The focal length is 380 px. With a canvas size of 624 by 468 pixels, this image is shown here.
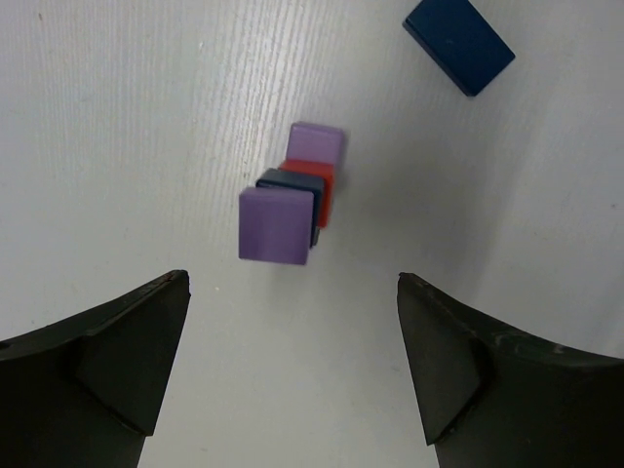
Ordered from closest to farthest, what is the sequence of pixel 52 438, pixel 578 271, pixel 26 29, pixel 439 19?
pixel 52 438
pixel 439 19
pixel 26 29
pixel 578 271

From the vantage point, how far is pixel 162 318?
124mm

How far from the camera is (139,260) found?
287mm

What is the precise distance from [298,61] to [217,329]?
203 mm

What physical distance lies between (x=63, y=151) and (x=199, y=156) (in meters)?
0.097

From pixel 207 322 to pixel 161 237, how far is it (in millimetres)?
75

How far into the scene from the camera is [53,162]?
26.7 centimetres

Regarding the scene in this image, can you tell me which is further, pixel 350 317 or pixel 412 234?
pixel 350 317

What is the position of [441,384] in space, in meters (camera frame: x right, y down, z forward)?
(0.036, 0.039, 0.101)

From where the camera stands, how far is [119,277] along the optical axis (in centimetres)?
29.3

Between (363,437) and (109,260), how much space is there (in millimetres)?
254

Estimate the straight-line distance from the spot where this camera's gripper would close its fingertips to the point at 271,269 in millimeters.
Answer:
133

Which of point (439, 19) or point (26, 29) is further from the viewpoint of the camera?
point (26, 29)

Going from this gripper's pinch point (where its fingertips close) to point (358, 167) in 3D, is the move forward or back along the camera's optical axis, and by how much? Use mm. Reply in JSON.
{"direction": "forward", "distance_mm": 102}

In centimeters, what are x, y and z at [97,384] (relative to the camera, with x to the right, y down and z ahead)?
(-4.7, 3.3, 8.6)

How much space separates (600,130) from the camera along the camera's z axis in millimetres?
233

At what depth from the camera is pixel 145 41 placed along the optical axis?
23.6cm

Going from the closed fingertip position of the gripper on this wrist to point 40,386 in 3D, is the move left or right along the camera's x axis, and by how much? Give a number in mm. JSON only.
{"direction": "left", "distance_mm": 42}

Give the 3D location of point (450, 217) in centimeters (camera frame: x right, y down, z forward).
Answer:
(9.9, -1.3, 25.8)

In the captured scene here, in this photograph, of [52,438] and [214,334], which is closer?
[52,438]

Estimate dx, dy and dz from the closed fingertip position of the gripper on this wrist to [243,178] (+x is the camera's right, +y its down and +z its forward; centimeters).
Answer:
(-3.6, -5.7, 11.1)

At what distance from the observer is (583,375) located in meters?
0.049

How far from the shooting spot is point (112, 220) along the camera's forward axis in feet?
0.913

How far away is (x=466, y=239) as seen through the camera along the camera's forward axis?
0.860 ft

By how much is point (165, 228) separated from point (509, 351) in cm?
25.0

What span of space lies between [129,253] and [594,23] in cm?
33.1

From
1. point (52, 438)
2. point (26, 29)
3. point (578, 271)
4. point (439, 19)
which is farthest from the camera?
point (578, 271)
